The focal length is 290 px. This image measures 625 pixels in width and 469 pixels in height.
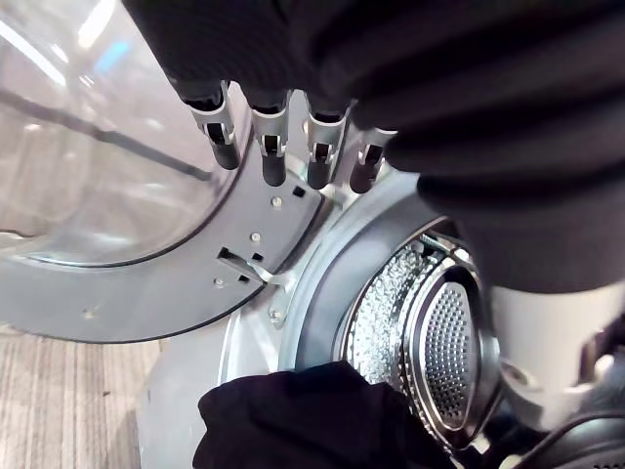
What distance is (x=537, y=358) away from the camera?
6.5 cm

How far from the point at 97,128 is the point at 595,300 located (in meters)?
0.25

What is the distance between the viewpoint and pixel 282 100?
0.12m

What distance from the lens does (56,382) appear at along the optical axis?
0.43 metres

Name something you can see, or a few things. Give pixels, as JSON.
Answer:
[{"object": "door glass", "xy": [99, 165]}, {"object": "washing machine drum", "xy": [429, 332]}]

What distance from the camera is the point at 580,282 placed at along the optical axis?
52 millimetres

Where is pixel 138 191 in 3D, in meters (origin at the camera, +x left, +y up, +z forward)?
(0.126, 0.037, 0.204)

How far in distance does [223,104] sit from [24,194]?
6.88 inches

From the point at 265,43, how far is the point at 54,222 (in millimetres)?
214

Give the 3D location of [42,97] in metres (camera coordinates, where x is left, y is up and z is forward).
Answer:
(0.169, 0.089, 0.177)

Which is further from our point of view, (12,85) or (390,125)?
(12,85)

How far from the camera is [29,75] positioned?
17.2 cm

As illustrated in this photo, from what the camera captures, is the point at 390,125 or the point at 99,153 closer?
the point at 390,125

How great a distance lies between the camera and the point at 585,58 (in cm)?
4.1

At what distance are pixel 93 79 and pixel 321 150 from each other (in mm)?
151

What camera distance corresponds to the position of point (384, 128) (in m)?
0.07

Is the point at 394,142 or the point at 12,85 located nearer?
the point at 394,142

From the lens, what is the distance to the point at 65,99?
17.9 cm
